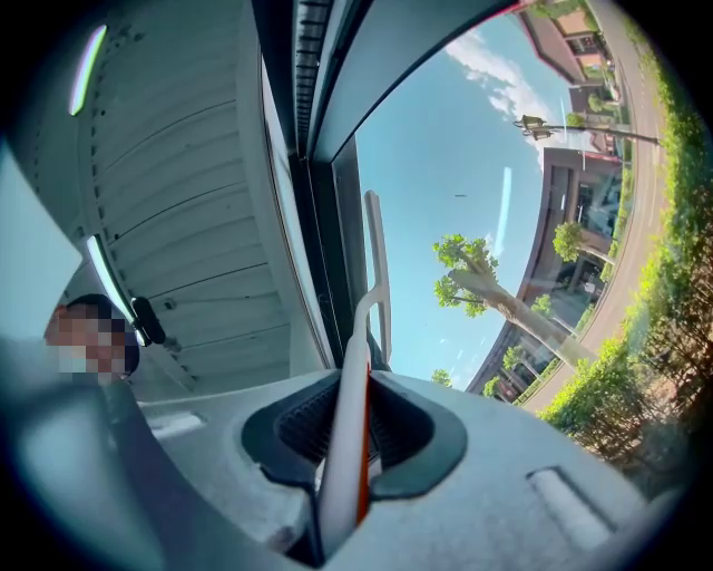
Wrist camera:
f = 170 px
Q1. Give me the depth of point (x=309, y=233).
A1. Around 41.2 cm.

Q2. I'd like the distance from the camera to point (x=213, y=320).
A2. Around 141.5 cm.

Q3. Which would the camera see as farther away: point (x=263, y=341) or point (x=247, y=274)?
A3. Point (x=263, y=341).

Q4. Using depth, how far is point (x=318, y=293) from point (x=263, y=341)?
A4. Around 162.7 cm.

